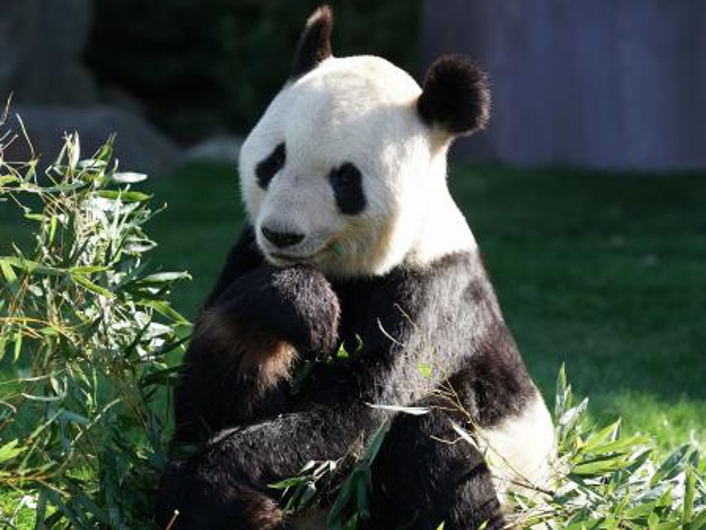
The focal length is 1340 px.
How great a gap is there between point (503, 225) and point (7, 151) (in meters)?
4.00

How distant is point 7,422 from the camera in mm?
3737

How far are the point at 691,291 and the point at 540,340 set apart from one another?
5.63 feet

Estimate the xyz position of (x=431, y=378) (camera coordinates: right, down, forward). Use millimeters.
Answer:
(222, 320, 3784)

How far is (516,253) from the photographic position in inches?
388

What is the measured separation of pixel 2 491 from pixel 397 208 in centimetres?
172

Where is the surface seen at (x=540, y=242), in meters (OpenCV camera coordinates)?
(1.44, -0.17, 10.34)

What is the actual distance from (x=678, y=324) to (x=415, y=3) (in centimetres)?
653

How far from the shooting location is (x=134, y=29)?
14301 millimetres

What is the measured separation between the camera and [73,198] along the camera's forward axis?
159 inches

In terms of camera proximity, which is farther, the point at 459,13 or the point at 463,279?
the point at 459,13

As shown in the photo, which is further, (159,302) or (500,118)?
(500,118)

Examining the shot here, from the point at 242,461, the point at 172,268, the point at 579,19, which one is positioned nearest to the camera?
the point at 242,461

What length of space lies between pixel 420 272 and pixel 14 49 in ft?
30.7

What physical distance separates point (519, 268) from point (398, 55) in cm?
490

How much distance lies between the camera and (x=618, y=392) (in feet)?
21.7

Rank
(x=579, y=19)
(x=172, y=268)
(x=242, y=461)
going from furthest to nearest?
(x=579, y=19)
(x=172, y=268)
(x=242, y=461)

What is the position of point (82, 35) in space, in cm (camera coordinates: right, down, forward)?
(-264, -224, 1298)

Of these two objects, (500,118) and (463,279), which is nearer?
(463,279)

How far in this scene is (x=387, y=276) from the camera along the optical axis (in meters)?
3.88

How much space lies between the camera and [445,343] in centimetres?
385

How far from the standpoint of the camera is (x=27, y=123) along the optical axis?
1112cm

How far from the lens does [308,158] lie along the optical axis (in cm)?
373
